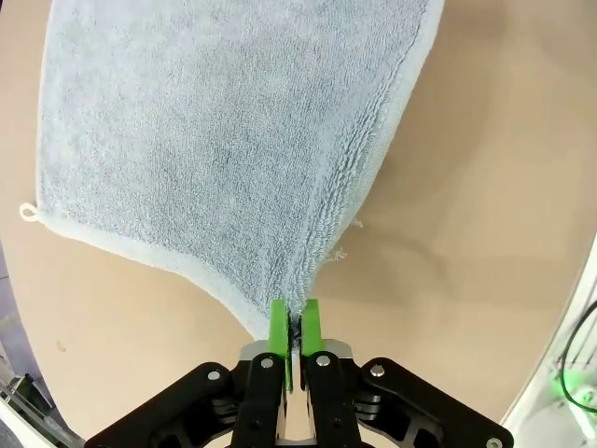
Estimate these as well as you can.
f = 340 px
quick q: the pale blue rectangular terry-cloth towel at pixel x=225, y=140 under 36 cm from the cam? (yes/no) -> Yes.
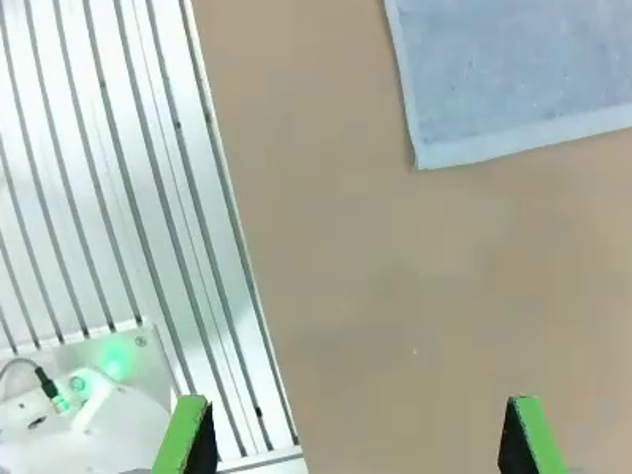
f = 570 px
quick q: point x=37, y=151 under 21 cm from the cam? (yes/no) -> No.
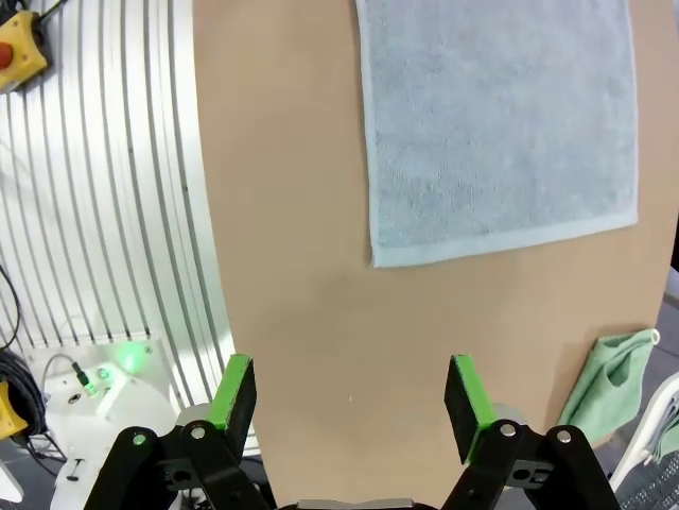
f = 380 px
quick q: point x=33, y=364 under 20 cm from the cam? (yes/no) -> No.
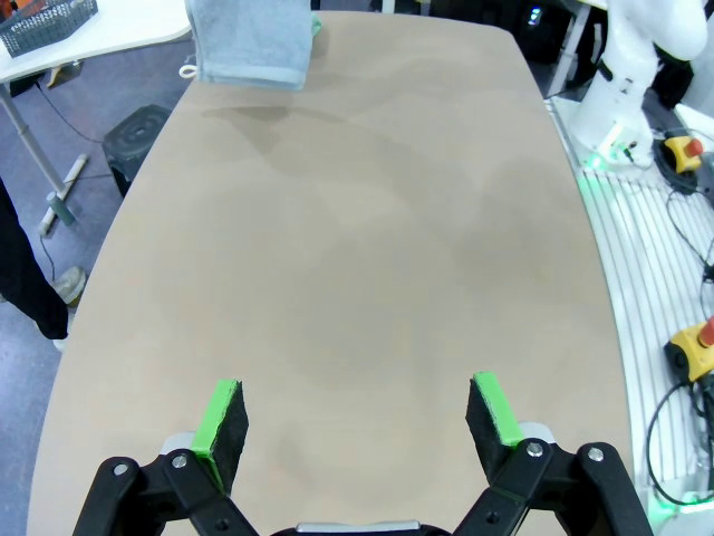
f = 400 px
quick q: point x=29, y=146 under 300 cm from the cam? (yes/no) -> Yes.
